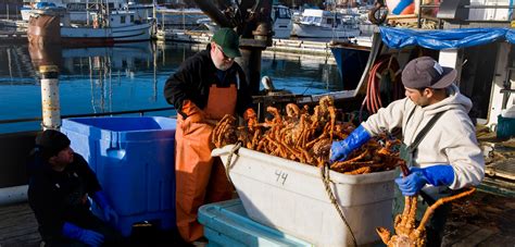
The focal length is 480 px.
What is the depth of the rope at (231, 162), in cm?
336.7
